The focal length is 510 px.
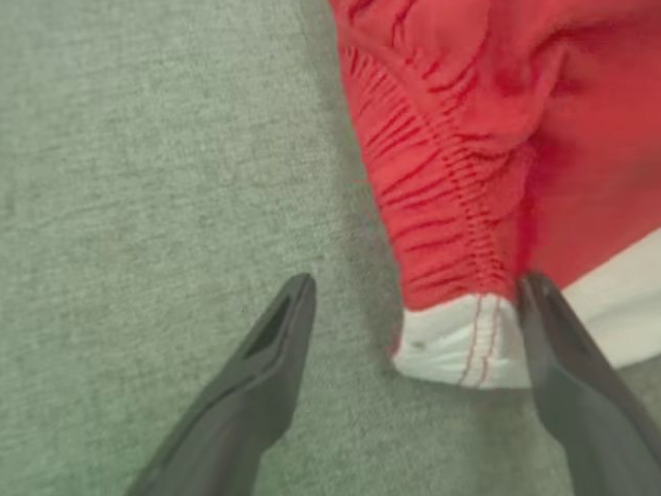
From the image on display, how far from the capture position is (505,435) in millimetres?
99

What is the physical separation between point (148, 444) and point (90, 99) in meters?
0.088

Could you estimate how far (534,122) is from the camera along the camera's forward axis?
0.087m

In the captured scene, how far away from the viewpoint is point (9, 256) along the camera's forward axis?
0.118 meters

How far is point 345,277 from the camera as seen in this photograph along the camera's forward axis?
0.113m

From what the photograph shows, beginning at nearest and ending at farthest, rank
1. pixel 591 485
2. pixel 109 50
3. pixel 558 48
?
1. pixel 591 485
2. pixel 558 48
3. pixel 109 50

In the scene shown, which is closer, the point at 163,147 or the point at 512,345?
the point at 512,345

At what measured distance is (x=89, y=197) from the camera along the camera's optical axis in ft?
0.406

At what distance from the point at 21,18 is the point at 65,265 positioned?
0.085 metres

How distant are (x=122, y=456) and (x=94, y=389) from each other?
0.014 meters

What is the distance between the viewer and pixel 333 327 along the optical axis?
10.8cm

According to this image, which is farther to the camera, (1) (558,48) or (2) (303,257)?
(2) (303,257)

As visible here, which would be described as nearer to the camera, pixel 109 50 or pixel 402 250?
pixel 402 250

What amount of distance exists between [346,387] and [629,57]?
0.086 metres

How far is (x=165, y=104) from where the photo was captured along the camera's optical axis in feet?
0.446

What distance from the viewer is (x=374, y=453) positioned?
9.8 cm

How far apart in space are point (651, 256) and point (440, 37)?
6.9 cm

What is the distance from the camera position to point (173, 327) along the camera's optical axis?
4.31 inches

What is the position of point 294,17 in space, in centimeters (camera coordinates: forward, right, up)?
(15.2, -1.0, 6.8)

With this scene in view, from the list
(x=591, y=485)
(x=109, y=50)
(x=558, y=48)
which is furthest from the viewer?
(x=109, y=50)

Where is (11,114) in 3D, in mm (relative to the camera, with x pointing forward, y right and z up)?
(136, -78, 33)

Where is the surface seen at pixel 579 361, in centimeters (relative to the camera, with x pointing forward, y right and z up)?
(7.5, 3.9, -1.8)

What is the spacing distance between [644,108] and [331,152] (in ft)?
0.235
